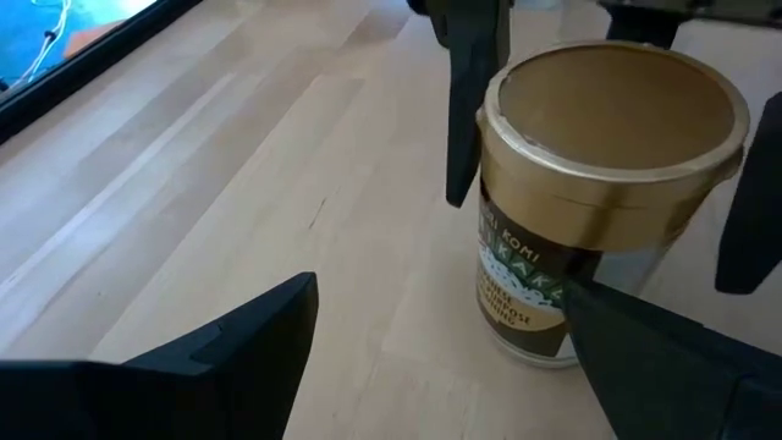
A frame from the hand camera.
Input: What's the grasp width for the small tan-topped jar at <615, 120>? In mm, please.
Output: Somewhere near 60 millimeters.
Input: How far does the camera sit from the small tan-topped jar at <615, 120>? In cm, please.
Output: Estimated at 9.7 centimeters.
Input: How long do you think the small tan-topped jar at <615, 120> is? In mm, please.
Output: Around 94 millimeters, longest side.
